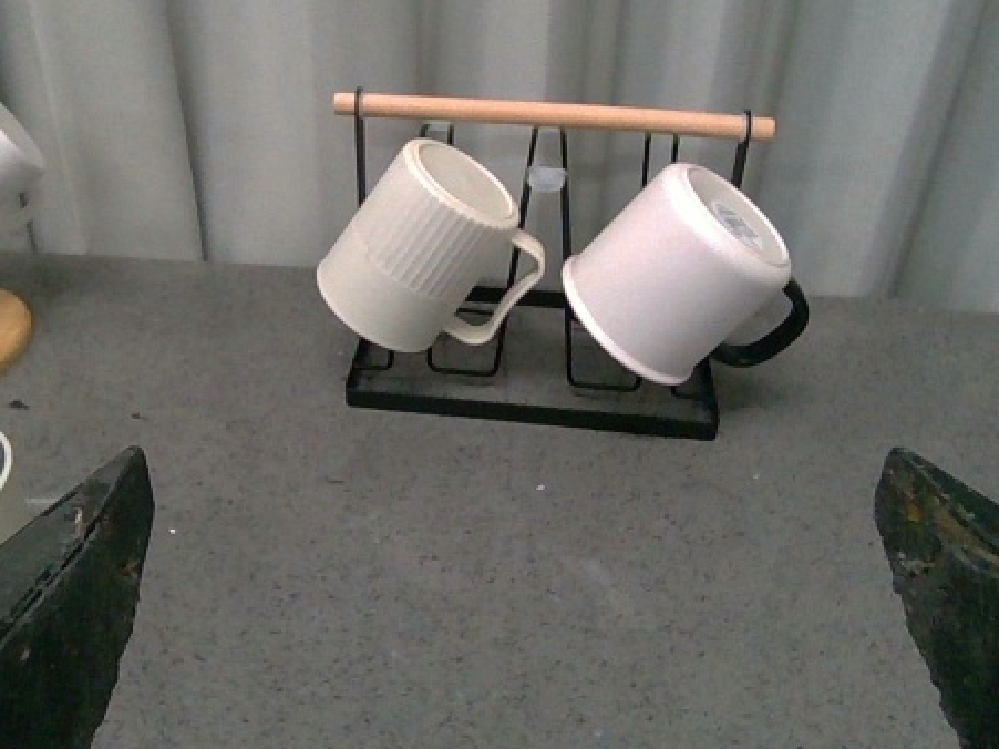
How much approach distance remains between the fingertips and the cup at pixel (439, 218)? (Unit: centimetres)
Answer:
around 33.4 cm
